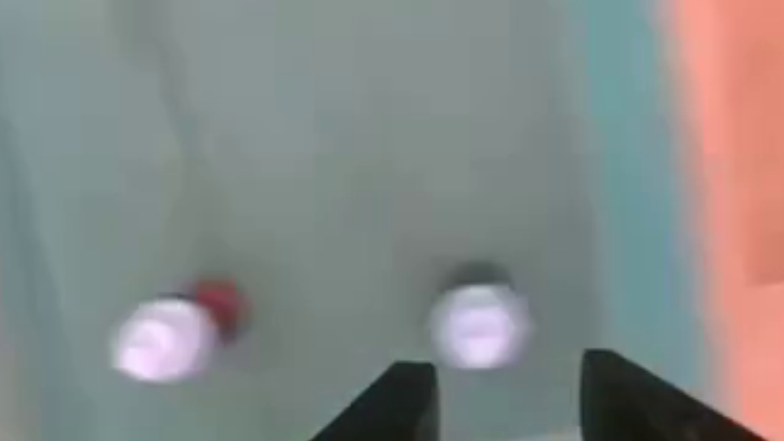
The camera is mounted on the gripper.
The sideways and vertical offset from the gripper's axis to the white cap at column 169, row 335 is 71 mm left and 27 mm down.
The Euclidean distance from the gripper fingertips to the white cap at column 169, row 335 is 100 mm.
